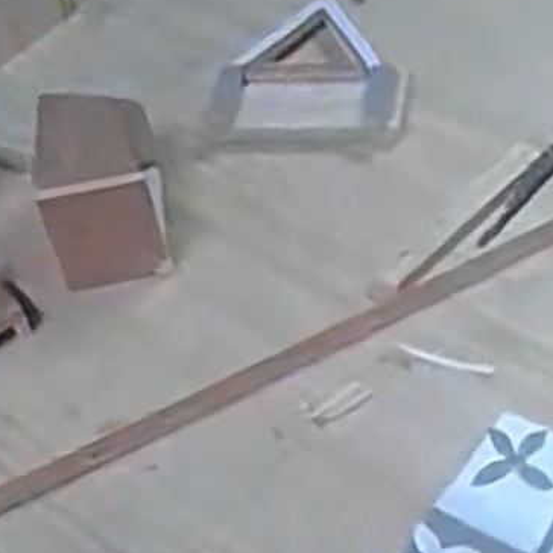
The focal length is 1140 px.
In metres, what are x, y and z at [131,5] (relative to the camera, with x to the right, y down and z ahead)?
(-0.118, -0.222, 0.939)

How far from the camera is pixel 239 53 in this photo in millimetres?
838

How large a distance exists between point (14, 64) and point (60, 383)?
0.289 meters

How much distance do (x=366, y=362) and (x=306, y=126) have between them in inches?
8.18

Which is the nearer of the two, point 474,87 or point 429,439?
point 429,439

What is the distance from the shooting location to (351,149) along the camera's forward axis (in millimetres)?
776

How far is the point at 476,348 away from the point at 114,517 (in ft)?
0.701

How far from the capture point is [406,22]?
5.151 ft

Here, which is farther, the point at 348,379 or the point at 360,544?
the point at 348,379

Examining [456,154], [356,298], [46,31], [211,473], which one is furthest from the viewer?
[46,31]

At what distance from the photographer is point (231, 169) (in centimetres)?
79.5

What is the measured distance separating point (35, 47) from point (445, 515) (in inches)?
19.37

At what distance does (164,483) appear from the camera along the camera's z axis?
613mm

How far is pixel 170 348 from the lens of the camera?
679 mm

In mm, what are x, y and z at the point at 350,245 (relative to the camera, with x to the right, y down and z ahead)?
(46, -19, 711)

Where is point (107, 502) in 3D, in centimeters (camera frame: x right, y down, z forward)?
(-8.6, 11.5, 60.8)

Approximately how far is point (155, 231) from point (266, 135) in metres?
0.124

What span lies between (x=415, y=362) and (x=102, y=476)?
0.178m

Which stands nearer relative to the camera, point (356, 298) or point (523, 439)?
point (523, 439)

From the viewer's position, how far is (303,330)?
66.8 cm

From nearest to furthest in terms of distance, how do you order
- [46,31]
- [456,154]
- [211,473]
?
[211,473], [456,154], [46,31]

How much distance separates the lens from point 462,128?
2.507 feet

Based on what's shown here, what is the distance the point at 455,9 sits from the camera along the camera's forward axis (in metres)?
1.522
